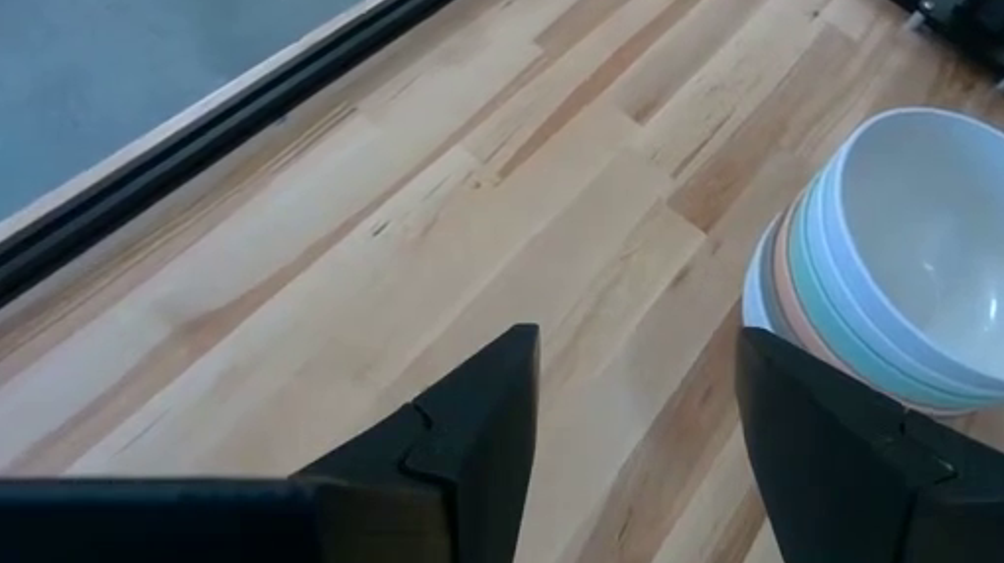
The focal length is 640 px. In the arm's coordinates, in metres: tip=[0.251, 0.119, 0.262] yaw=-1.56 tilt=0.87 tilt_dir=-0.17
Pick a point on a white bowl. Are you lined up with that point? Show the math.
White bowl: pixel (965, 239)
Going straight down, the gripper lands at: (501, 524)
Offset right in the picture: about 0.238 m
Offset up in the picture: about 0.140 m
Picture right, in the arm's axes = (cos(yaw), sin(yaw)) = (cos(-1.56), sin(-1.56)) = (0.011, -1.000)
Picture up, in the arm's axes = (-sin(yaw), cos(yaw)) = (1.000, 0.011)
Move = offset right * picture right + offset up * picture up = 0.238 * (0.011, -1.000) + 0.140 * (1.000, 0.011) = (0.143, -0.236) m
Target = tip + move = (0.251, 0.119) + (0.143, -0.236) = (0.394, -0.117) m
Distance to move = sqrt(0.143^2 + (-0.236)^2) = 0.276 m
Lined up (within 0.02 m)? 0.276 >= 0.02, so no
